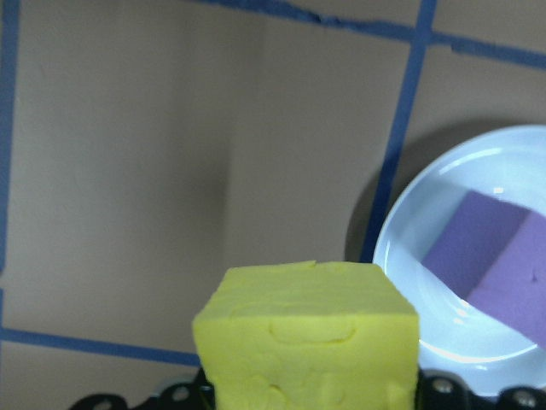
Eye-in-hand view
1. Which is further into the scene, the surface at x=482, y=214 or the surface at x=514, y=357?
the surface at x=514, y=357
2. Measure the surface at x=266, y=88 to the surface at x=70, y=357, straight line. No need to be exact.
roughly 23 cm
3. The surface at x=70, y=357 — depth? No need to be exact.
roughly 28 cm
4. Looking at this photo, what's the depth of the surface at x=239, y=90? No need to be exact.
roughly 25 cm
